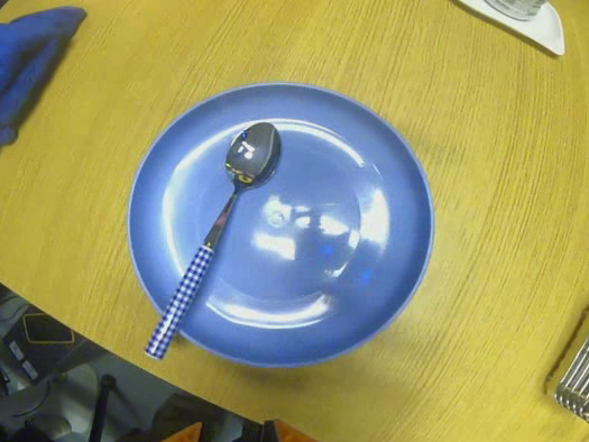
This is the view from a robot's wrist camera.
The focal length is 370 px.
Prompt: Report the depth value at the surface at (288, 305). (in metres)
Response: 0.242

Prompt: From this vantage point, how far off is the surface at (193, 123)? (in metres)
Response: 0.245

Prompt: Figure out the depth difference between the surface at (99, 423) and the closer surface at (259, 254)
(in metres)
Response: 0.541

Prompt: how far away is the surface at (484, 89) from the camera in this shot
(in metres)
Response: 0.270

